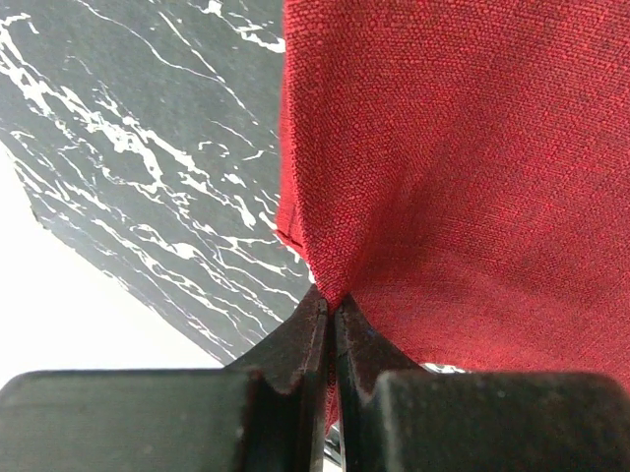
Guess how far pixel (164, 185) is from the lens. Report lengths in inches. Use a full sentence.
Measured from the camera, pixel (164, 185) is 11.2 in away.
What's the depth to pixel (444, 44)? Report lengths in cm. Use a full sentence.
Looking through the camera, pixel (444, 44) is about 11.4 cm away.
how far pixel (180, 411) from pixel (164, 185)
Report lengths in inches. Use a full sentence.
Measured in 3D, the distance from pixel (180, 411) to pixel (164, 185) is 10.7 in.
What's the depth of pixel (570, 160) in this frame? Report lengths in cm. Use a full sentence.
The distance from the camera to pixel (570, 160) is 12.7 cm.
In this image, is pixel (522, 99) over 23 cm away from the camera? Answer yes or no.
no
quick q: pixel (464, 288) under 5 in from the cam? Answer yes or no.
no
